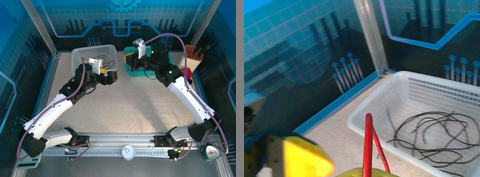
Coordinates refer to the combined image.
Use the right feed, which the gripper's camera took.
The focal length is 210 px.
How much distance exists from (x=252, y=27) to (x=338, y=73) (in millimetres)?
330

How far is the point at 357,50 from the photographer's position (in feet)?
2.774

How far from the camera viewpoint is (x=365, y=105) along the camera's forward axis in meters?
0.602

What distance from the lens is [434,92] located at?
0.615 meters

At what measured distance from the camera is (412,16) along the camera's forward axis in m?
0.655

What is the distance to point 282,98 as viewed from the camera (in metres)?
0.724

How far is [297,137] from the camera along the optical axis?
24.0 cm

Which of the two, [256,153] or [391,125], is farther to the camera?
[391,125]

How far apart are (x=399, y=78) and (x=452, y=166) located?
0.300 metres

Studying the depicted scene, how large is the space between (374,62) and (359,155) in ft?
1.457

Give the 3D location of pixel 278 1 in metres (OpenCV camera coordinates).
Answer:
(-0.243, -0.252, 0.622)

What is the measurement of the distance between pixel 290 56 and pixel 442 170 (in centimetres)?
55.7

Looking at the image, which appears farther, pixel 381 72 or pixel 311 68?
pixel 381 72

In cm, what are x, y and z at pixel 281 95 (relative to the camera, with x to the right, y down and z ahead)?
(-27.5, 2.5, 71.6)

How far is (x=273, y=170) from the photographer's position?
233mm

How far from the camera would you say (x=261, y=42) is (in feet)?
2.068

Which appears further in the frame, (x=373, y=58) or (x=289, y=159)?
(x=373, y=58)
